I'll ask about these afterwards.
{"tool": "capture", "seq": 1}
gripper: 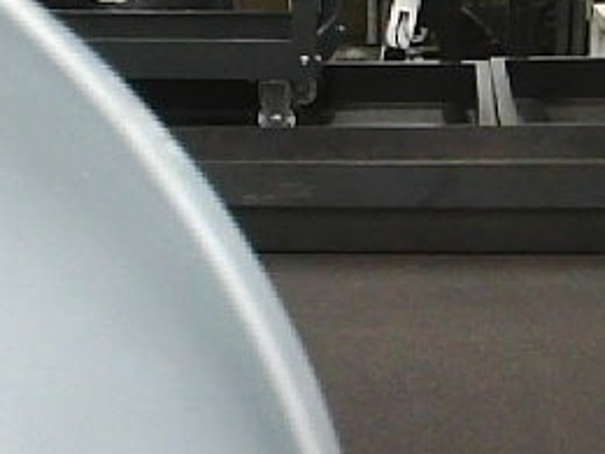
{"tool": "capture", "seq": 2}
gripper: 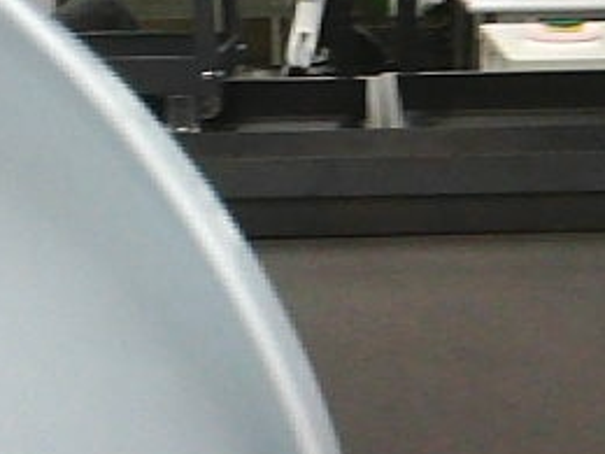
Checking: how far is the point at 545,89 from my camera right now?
200.7 cm
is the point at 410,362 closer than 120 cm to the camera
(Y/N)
Y
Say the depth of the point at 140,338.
13.3 cm
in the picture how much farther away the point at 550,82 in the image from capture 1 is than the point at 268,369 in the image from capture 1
172.5 cm
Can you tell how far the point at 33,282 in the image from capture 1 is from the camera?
13.5 cm
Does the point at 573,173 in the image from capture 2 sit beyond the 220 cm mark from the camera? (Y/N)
N
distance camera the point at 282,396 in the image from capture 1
10.5 cm
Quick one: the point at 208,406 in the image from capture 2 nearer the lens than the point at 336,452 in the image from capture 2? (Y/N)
N
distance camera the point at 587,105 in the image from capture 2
199.6 cm
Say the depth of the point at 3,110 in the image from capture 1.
12.7 cm
